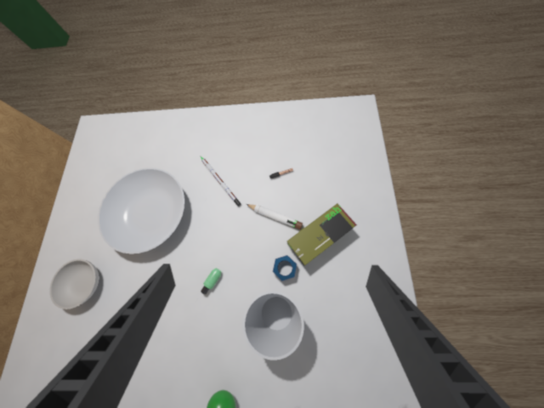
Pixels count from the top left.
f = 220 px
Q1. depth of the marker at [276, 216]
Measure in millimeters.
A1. 404 mm.

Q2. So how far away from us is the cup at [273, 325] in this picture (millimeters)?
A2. 359 mm.

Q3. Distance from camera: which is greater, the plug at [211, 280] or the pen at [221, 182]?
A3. The pen.

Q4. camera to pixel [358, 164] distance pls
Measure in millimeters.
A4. 439 mm.

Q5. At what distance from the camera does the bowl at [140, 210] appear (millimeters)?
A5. 442 mm.

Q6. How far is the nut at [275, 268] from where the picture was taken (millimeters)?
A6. 371 mm.

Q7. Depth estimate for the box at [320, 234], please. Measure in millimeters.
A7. 364 mm.

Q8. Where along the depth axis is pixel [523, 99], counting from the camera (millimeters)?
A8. 1173 mm.

